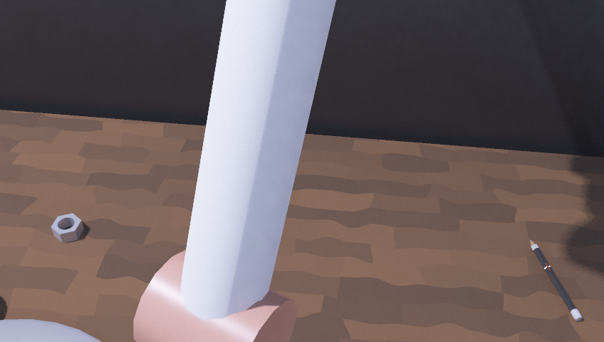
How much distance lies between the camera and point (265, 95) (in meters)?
0.285

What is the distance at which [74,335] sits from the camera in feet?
1.786

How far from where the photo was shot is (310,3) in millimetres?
272

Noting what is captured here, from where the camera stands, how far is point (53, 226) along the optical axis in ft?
2.102

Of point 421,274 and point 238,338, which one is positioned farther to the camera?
point 421,274

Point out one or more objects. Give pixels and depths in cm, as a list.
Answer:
- pencil [556, 282]: 61.5 cm
- nut [65, 223]: 65.5 cm

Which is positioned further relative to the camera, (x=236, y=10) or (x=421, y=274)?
(x=421, y=274)

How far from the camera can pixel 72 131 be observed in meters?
0.772

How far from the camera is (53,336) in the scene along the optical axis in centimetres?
54.5

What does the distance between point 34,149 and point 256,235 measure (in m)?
0.521

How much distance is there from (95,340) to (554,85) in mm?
549

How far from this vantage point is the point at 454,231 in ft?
2.198

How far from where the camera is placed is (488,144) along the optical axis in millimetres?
784

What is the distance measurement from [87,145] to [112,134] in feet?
0.108

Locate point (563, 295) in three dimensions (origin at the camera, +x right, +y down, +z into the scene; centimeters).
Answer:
(24.9, 11.8, 60.5)

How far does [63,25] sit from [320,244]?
1.258 ft

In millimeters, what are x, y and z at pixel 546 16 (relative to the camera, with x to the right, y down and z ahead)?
(255, -161, 663)

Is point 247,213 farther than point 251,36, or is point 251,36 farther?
point 247,213
